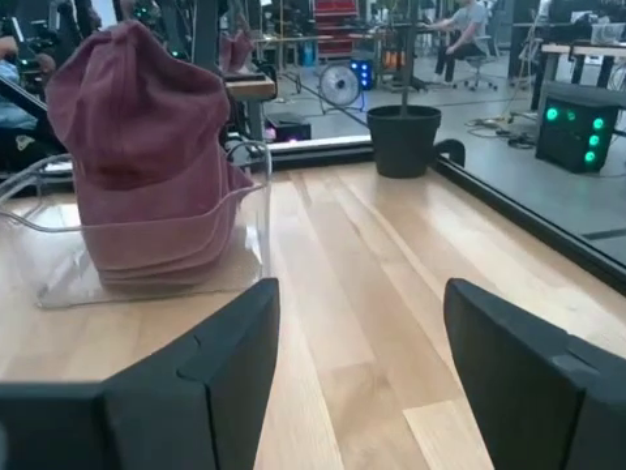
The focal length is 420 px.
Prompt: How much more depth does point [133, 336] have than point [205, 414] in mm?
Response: The gap is 308 mm.

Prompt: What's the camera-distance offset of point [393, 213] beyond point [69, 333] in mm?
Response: by 210 mm

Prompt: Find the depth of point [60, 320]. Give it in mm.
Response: About 393 mm.

